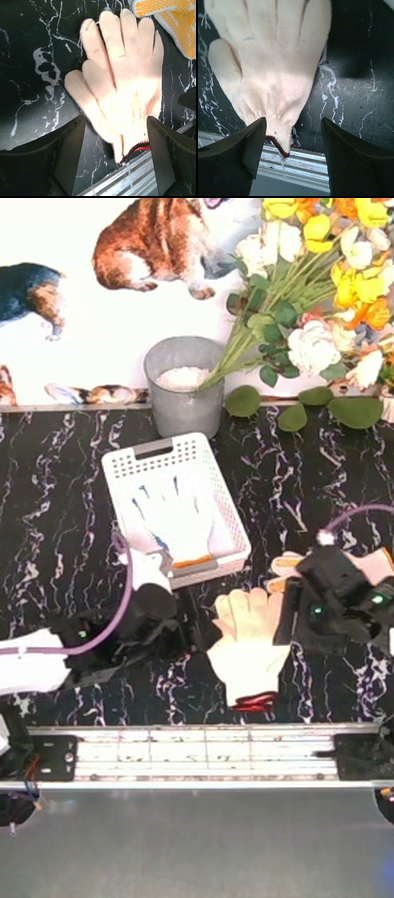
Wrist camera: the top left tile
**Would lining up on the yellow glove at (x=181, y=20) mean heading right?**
yes

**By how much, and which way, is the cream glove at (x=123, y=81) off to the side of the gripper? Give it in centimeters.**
right: 1

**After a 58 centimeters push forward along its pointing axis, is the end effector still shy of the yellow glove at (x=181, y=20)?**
no

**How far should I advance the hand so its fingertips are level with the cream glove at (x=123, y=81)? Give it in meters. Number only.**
0.08

